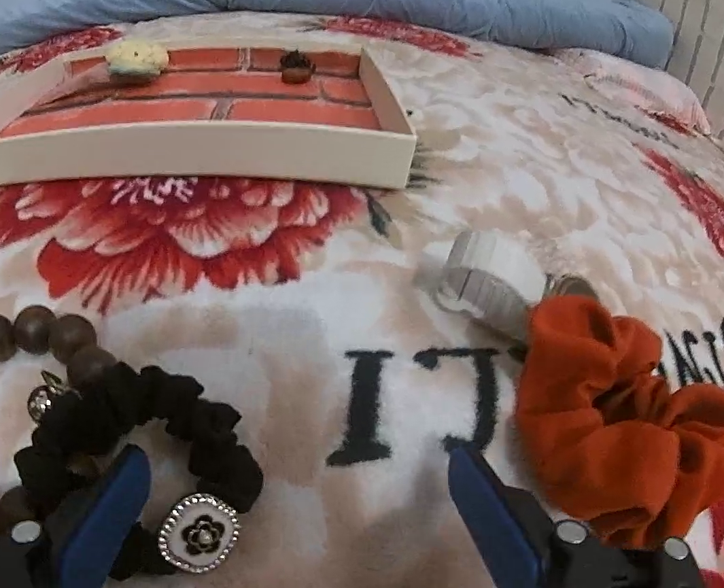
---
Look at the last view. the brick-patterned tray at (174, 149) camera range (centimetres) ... 20.2
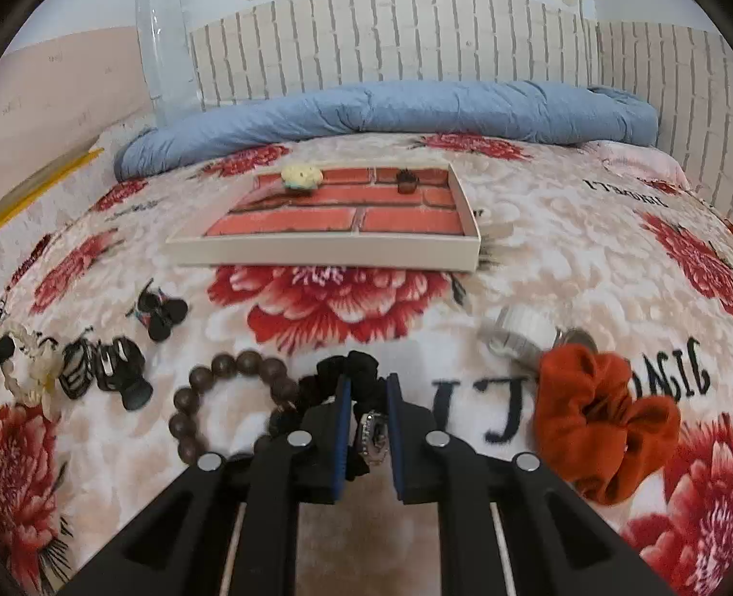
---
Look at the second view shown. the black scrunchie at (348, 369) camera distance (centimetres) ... 11.6
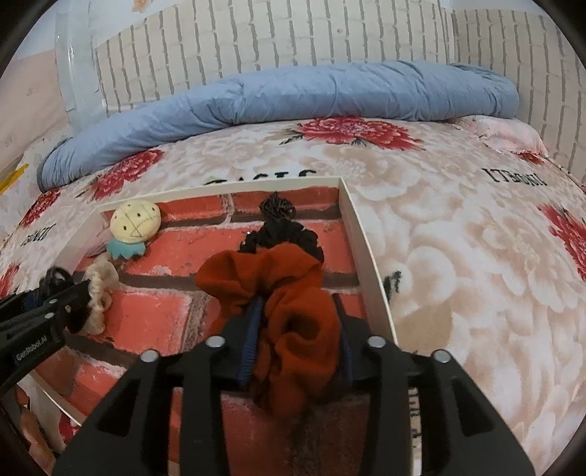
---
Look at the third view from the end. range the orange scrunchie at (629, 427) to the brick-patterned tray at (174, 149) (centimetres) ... 23.9
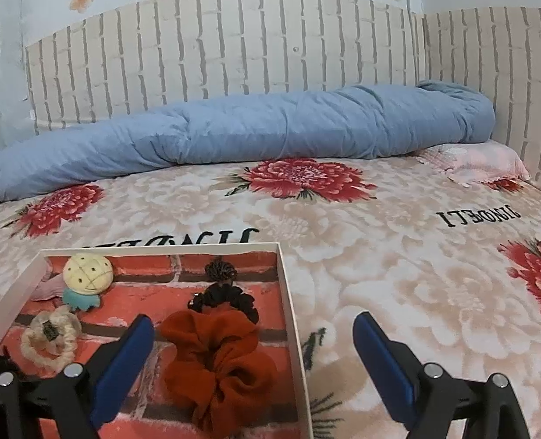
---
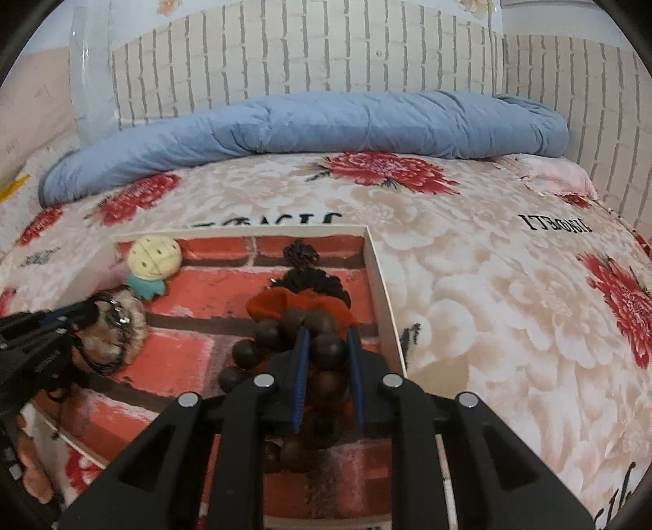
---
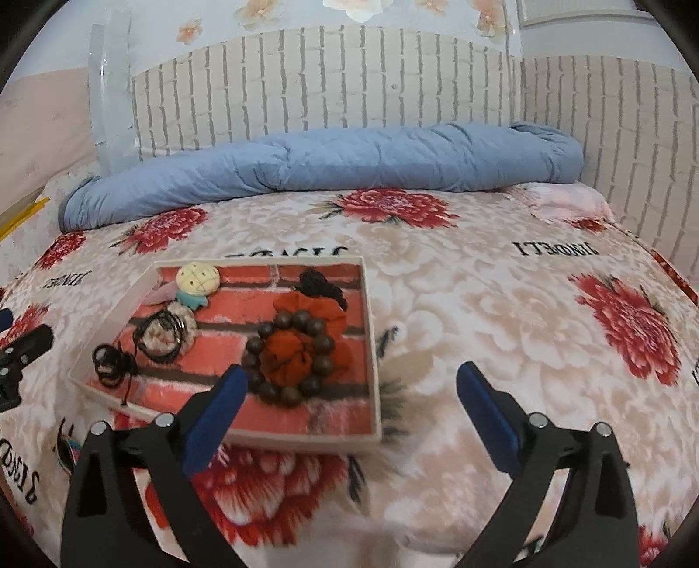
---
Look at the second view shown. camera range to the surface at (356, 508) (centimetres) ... 11.8
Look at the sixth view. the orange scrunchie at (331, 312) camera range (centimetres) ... 25.8
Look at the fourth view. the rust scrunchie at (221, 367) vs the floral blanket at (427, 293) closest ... rust scrunchie
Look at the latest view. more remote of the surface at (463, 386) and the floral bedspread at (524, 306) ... floral bedspread at (524, 306)
